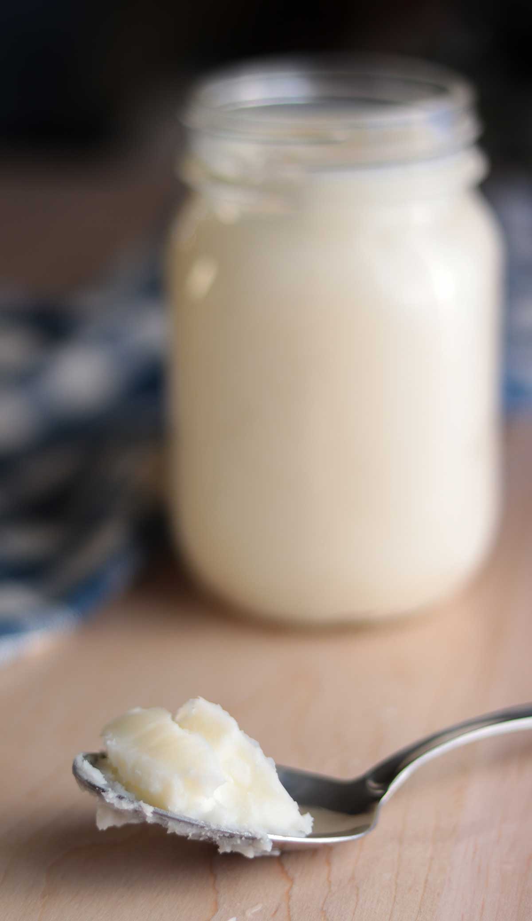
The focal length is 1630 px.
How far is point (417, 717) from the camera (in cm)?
36.5
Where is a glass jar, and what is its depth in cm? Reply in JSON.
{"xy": [334, 342], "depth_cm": 37.6}
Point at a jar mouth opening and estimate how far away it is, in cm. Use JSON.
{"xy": [337, 109], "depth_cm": 41.0}
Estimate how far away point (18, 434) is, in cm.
49.6
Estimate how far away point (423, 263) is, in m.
0.38
